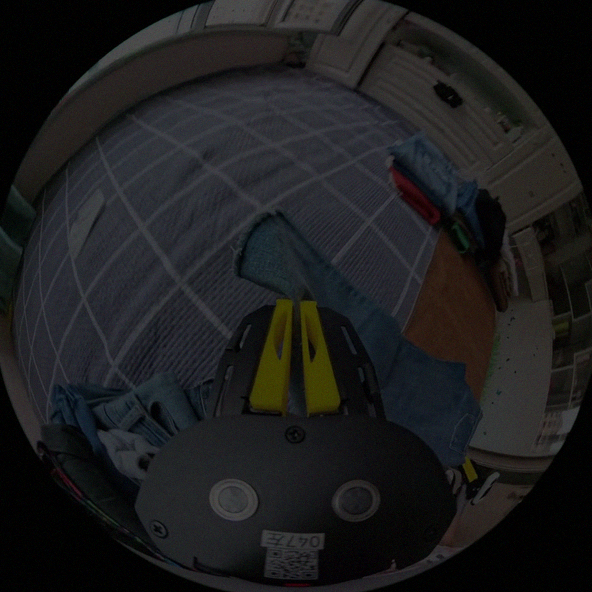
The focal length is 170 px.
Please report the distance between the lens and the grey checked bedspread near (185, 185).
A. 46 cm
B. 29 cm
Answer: B
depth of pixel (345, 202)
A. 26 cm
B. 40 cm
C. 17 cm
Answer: B
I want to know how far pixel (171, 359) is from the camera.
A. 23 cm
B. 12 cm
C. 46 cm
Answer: A
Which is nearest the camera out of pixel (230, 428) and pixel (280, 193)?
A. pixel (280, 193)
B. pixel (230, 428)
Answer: B
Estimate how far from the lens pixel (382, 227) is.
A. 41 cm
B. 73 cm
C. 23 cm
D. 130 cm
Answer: A
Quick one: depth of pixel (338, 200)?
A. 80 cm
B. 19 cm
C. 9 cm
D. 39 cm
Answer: D
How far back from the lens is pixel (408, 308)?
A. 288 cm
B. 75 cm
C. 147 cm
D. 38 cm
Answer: D
